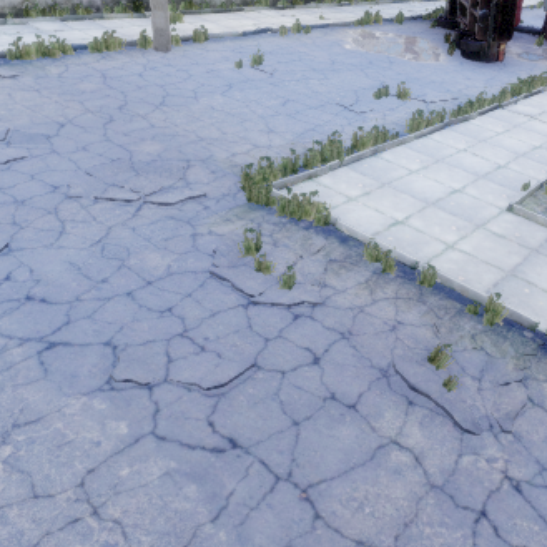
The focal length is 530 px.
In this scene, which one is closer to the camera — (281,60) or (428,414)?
(428,414)

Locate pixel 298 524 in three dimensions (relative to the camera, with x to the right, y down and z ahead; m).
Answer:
(0.22, 2.10, 4.25)

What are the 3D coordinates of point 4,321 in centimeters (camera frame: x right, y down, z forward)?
(-290, 57, 626)

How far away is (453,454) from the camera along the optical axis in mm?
4862

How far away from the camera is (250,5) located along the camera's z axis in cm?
2308

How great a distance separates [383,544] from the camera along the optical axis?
4098mm

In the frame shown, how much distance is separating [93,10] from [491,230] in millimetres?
16103

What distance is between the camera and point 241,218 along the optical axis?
854cm

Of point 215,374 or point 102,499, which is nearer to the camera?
point 102,499

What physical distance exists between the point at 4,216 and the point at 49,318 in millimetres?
2527

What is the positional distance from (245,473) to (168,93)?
10632 mm

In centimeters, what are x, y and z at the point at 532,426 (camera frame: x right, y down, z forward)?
(274, 162, 518)

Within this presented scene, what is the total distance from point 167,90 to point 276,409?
1021 cm

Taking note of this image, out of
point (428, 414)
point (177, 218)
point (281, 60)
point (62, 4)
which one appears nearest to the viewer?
point (428, 414)

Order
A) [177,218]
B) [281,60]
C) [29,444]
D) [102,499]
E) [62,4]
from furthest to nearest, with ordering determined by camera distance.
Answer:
[62,4], [281,60], [177,218], [29,444], [102,499]

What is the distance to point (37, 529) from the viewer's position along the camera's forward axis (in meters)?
4.22

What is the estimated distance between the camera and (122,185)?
30.1ft

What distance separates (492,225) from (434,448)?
5.23 m

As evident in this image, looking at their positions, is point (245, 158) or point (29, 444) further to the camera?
point (245, 158)

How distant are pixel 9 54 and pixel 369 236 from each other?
35.3 ft

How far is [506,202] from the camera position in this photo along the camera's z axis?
974cm

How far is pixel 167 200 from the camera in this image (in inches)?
345

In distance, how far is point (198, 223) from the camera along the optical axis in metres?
8.33
